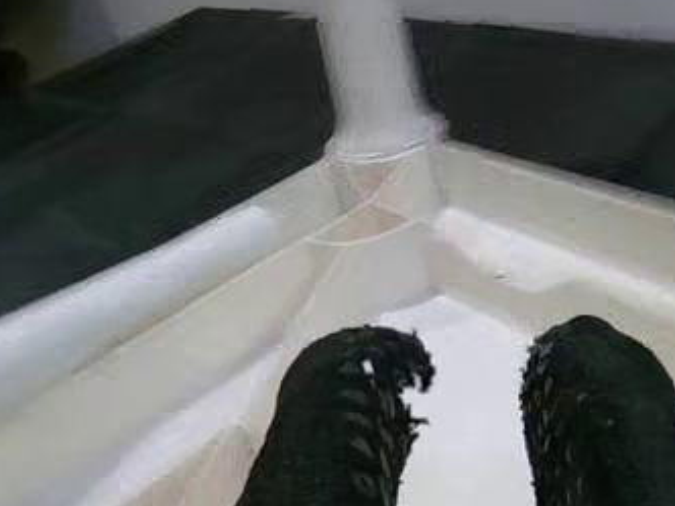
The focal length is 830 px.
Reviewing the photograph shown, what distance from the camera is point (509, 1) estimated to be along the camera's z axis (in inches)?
24.74

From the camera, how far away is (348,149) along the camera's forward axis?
1.242 feet

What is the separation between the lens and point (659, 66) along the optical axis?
51.8 centimetres

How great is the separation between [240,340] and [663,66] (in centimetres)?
34.6

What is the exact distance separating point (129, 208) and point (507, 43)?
0.30 m

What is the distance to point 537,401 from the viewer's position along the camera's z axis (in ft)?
0.29

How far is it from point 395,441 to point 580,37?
0.56m

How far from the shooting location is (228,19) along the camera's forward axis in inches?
32.00

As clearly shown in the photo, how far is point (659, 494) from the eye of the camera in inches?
2.46

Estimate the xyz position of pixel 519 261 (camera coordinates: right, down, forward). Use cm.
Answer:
(7.4, 0.3, 33.1)

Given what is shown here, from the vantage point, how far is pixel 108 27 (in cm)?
96.5

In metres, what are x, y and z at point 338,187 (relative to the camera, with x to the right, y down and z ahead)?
(0.002, -0.029, 0.378)

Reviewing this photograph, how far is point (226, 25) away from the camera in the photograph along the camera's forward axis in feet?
2.63

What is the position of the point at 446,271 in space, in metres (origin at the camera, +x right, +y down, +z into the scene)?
(0.045, 0.008, 0.336)

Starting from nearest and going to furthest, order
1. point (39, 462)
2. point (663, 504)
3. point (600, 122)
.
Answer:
point (663, 504) → point (39, 462) → point (600, 122)

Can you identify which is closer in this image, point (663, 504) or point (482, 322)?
point (663, 504)

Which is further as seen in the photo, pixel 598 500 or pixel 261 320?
pixel 261 320

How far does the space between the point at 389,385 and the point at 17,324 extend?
249 mm

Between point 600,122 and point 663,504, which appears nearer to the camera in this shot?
point 663,504

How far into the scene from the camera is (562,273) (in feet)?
1.05

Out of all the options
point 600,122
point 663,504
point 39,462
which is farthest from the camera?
point 600,122
